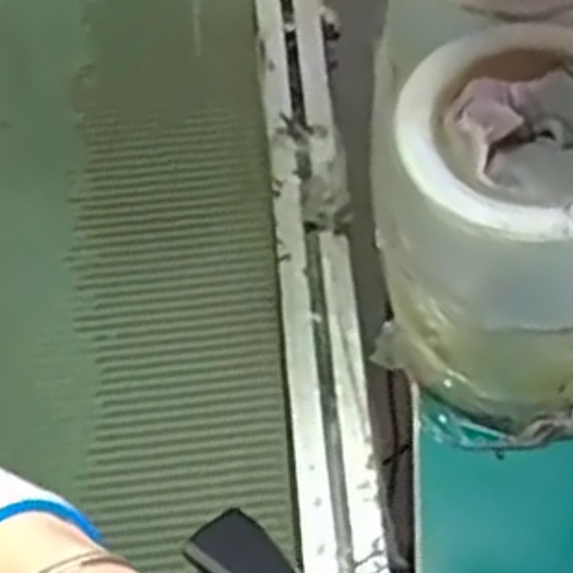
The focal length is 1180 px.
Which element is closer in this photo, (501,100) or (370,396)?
(501,100)

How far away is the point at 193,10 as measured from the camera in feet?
2.424

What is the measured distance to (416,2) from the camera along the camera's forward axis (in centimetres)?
53.6

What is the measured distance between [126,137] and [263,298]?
13.1 centimetres

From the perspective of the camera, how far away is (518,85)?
0.513 m

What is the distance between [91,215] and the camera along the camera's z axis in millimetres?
673

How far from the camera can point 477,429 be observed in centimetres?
56.9

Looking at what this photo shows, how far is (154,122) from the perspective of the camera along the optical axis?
69.9 centimetres

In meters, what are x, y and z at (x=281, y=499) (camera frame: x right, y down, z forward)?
(-0.002, 0.106, 0.587)

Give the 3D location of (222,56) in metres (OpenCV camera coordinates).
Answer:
(-0.037, -0.136, 0.719)

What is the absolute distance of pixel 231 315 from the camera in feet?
2.106

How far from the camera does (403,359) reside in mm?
578

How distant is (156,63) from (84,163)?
7.9 centimetres

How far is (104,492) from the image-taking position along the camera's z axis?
1.954 feet

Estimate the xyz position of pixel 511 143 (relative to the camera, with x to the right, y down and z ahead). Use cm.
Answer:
(10.2, -6.5, 53.3)

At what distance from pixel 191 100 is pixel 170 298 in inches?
4.99

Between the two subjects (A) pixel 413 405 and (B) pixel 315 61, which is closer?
(A) pixel 413 405

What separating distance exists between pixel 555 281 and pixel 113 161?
0.303 metres

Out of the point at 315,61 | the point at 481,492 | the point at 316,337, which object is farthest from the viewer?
the point at 315,61

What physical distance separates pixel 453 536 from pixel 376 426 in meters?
0.078

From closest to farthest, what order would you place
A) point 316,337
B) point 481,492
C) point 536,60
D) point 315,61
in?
point 536,60, point 481,492, point 316,337, point 315,61

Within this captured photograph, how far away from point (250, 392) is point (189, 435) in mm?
38
